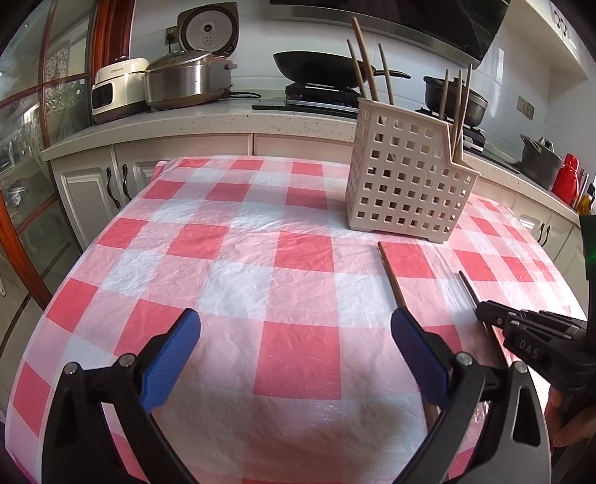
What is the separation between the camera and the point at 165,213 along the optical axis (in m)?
0.275

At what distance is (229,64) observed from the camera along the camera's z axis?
62.5 centimetres

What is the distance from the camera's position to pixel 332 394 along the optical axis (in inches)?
5.08

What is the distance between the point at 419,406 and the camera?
118mm

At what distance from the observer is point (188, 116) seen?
0.395m

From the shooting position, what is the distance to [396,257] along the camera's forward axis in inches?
9.67

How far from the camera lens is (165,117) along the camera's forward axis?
418 millimetres

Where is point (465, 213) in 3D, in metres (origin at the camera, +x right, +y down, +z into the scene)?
(0.328, -0.058, 0.373)

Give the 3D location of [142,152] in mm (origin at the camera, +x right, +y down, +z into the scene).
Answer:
(-376, -218, 451)

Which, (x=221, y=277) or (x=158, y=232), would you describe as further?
(x=158, y=232)

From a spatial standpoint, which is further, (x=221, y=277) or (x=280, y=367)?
(x=221, y=277)

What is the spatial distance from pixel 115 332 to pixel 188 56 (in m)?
0.719

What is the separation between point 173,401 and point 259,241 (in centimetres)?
17.5

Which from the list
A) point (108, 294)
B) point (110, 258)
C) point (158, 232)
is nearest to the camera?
point (108, 294)

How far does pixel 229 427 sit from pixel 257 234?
191 mm

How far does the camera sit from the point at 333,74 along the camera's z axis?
20.35 inches

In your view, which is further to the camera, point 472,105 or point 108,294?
point 472,105

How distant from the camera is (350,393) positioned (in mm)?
130

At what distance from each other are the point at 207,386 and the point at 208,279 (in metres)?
0.097

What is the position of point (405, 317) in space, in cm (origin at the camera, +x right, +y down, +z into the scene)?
(5.2, 3.6, 10.1)

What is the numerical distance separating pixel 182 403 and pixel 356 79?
74.8 centimetres

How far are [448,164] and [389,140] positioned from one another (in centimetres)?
7.7

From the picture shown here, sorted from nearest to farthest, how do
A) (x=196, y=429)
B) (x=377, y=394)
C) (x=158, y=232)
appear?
(x=196, y=429)
(x=377, y=394)
(x=158, y=232)
